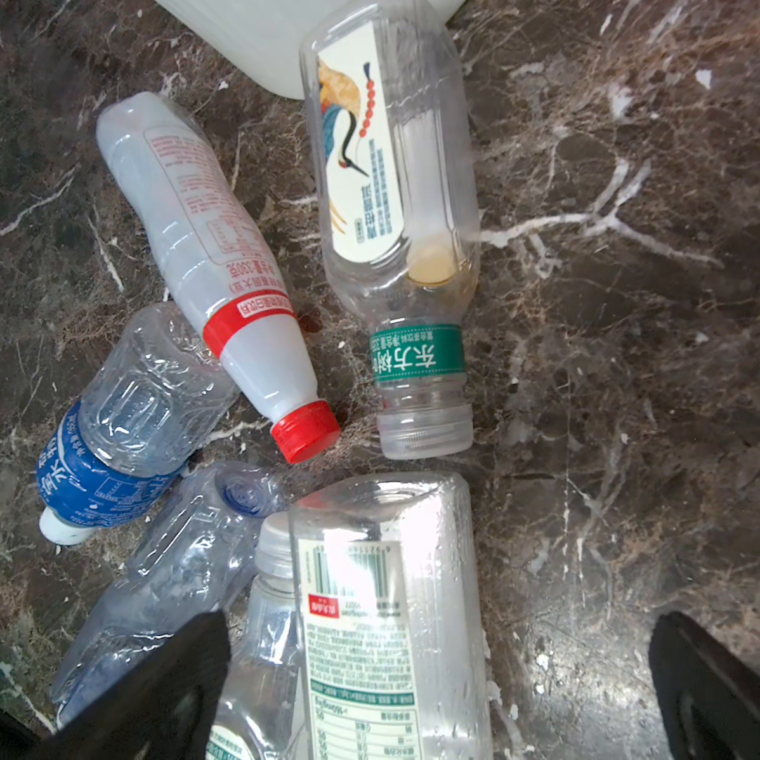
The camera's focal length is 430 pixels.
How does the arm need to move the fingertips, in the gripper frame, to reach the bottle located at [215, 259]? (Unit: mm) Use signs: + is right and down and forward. -109, -48, +149
